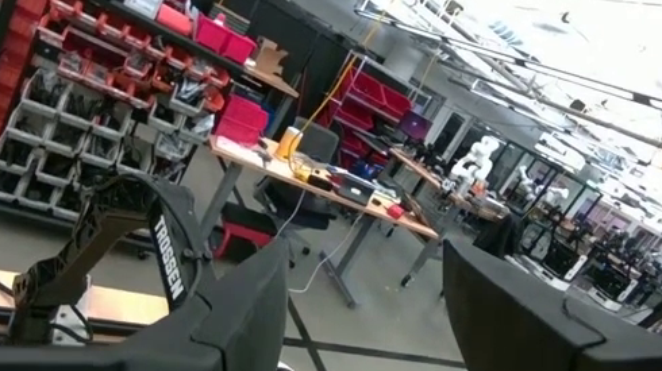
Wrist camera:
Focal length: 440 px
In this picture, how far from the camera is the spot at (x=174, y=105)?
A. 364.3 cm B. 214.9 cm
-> B.
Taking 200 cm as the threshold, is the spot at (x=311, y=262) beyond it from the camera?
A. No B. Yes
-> B.
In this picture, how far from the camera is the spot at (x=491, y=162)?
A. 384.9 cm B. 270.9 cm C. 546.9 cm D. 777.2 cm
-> A.
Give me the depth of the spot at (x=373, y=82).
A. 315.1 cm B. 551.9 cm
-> B.
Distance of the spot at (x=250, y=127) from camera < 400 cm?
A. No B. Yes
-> B.
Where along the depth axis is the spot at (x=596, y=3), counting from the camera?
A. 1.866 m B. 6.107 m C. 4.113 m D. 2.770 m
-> C.
